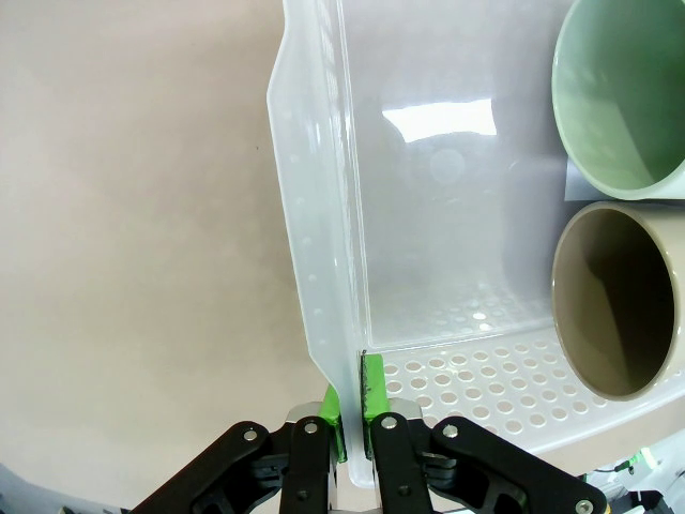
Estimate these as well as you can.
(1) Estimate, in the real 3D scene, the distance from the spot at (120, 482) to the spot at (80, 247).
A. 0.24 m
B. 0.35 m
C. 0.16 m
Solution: A. 0.24 m
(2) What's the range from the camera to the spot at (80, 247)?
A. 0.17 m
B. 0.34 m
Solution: A. 0.17 m
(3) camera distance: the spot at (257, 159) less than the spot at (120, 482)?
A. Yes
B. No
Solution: A. Yes
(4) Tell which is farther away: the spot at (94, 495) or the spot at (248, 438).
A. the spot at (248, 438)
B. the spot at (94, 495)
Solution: B. the spot at (94, 495)
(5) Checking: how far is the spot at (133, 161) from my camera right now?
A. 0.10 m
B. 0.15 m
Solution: B. 0.15 m
